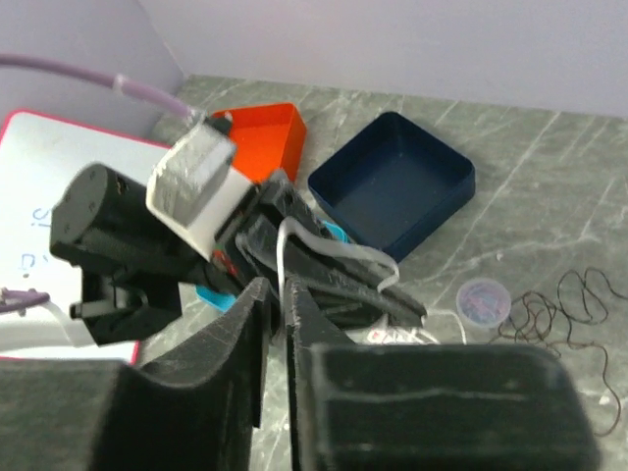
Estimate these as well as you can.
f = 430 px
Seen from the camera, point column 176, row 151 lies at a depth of 8 inches.
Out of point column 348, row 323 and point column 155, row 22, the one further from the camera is point column 155, row 22.
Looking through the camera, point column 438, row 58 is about 26 inches away.
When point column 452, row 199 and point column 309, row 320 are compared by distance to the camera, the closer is point column 309, row 320.
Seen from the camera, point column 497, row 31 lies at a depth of 23 inches.
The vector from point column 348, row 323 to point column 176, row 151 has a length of 6 inches.
